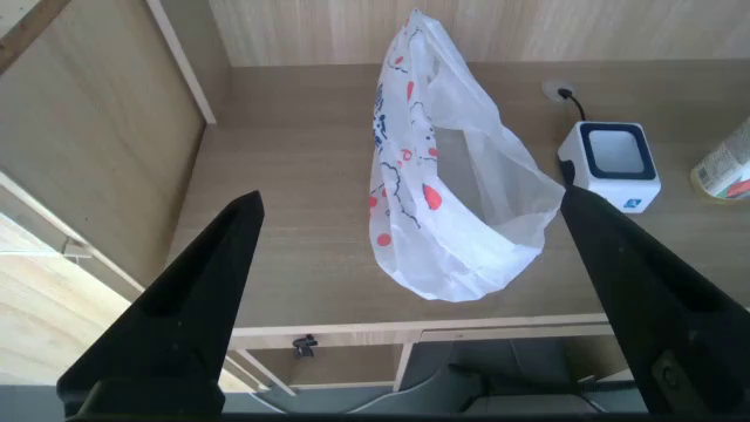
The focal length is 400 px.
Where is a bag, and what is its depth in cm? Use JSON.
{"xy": [457, 236], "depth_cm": 38.8}
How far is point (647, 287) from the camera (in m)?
0.086
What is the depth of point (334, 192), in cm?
53.6
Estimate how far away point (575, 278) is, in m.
0.469
